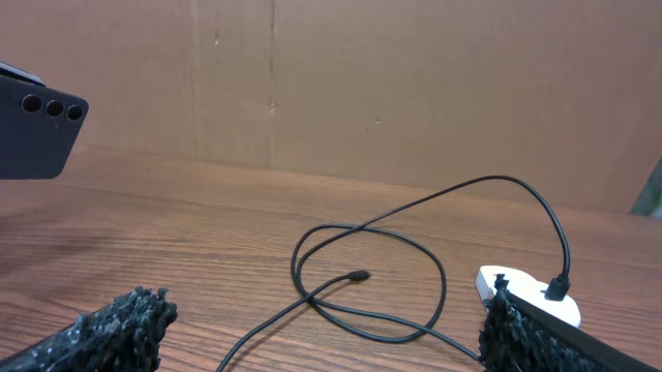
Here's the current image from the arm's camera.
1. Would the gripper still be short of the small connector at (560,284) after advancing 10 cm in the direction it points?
yes
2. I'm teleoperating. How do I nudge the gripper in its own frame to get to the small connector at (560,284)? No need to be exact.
Go 20 cm to the right, 12 cm down and 15 cm forward.
